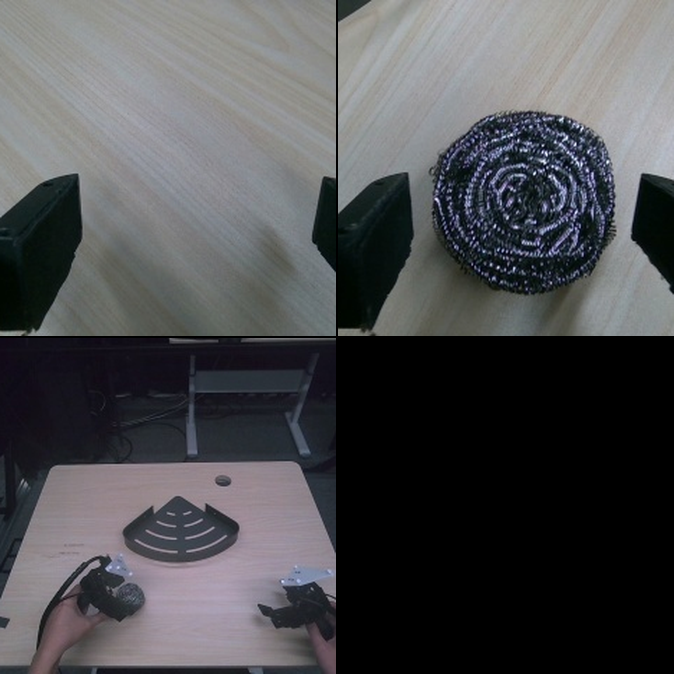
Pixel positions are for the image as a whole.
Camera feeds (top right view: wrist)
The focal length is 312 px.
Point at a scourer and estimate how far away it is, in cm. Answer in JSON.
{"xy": [522, 200], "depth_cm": 8.8}
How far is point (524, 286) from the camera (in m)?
0.088
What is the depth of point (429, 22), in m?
0.143
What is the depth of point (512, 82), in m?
0.139
